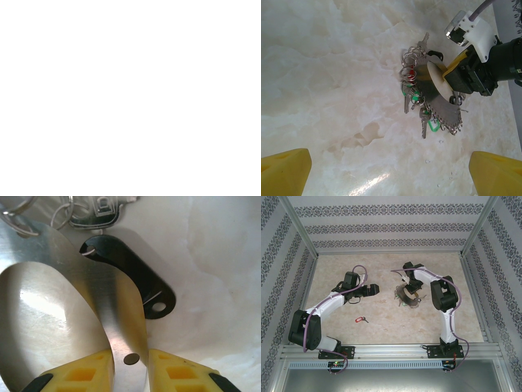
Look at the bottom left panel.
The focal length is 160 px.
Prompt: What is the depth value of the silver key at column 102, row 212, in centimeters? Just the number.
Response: 5.9

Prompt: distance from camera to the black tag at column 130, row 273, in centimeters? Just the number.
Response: 6.9

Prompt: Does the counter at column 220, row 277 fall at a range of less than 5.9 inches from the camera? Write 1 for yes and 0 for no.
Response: 1

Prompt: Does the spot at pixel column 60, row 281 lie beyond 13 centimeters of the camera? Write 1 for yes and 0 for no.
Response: 0

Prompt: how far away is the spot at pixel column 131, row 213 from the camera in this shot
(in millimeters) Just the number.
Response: 61

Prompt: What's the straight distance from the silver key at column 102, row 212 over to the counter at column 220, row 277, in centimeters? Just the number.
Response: 6.2

